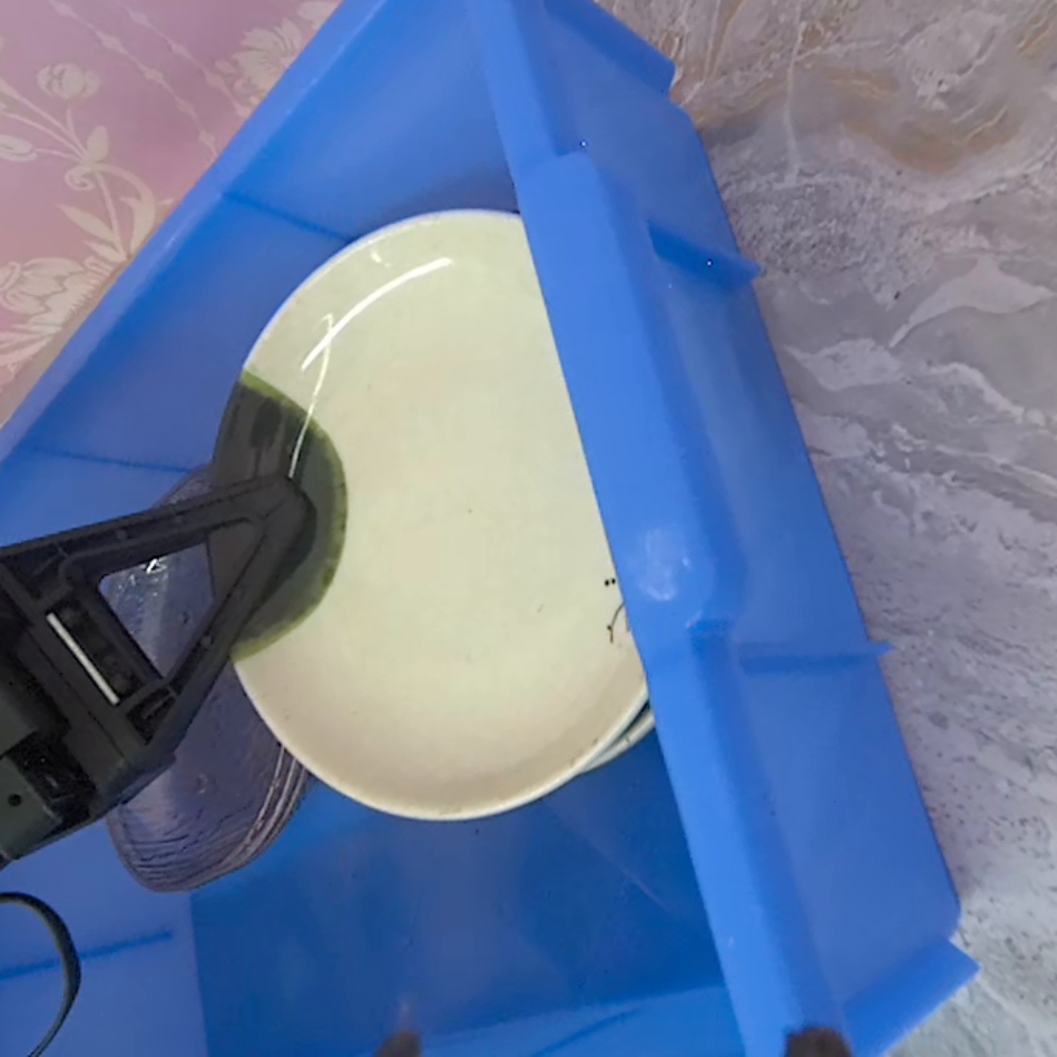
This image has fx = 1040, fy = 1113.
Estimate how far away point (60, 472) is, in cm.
39.2
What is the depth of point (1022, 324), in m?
0.237
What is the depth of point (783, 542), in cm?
23.4
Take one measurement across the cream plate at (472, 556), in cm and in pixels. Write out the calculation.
True size: about 14.9 cm
Edges: (331, 259), (479, 817)
Apparent size = sqrt((479 - 331)^2 + (817 - 259)^2) = 577 px
